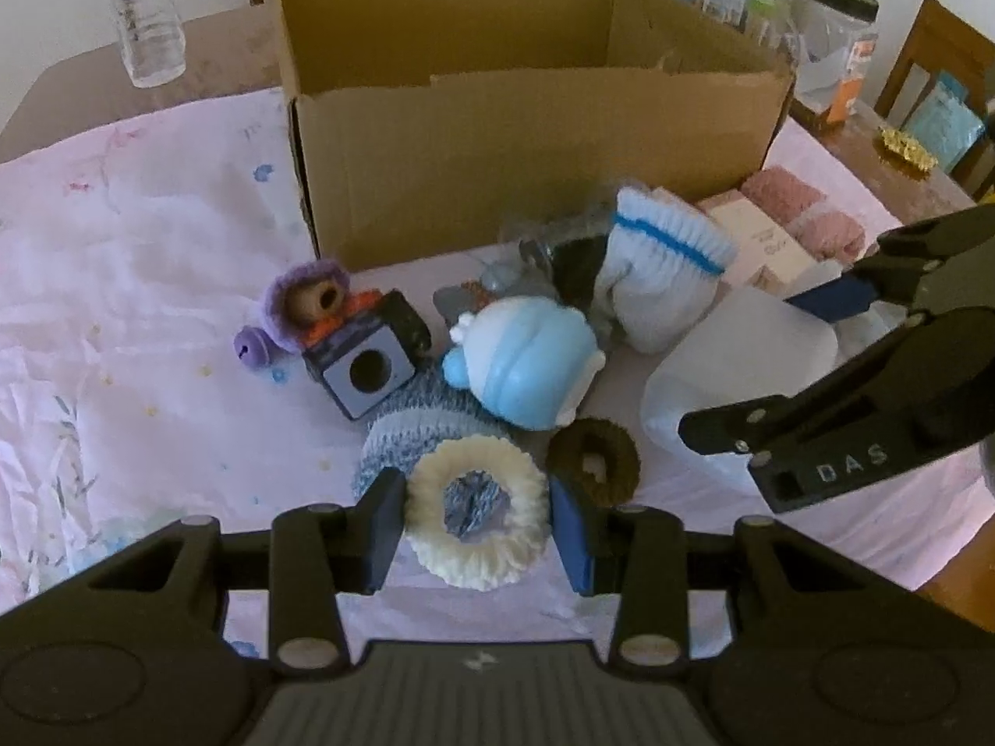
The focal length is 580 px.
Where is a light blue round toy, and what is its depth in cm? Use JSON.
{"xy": [525, 358], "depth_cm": 18.9}
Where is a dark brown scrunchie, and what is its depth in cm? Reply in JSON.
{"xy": [593, 460], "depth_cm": 23.8}
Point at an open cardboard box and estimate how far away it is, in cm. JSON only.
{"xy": [533, 132], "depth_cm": 26.8}
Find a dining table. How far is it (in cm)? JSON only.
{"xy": [97, 78], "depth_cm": 49.3}
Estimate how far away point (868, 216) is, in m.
0.379
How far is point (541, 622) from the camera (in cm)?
19.5
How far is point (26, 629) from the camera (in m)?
0.051
